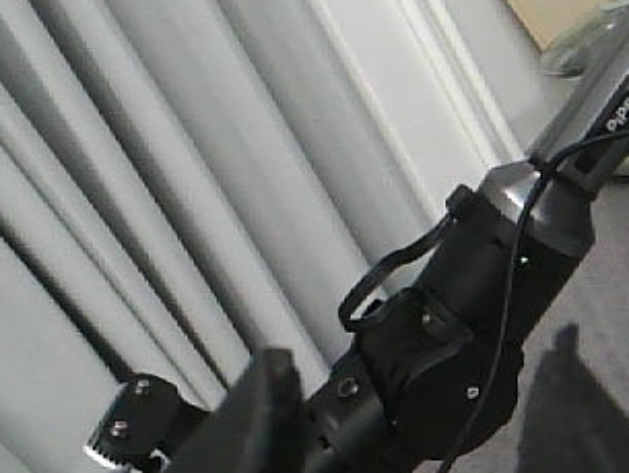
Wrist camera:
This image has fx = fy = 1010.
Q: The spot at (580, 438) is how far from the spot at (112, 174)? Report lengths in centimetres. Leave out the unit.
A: 83.4
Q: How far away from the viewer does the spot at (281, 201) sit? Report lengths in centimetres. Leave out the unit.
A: 103.1
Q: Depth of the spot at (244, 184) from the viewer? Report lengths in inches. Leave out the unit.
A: 40.0
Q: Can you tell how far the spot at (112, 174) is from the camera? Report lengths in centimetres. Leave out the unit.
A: 89.8
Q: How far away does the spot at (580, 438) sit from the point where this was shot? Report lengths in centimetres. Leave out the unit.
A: 9.1
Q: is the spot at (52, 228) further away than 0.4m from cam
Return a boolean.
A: true
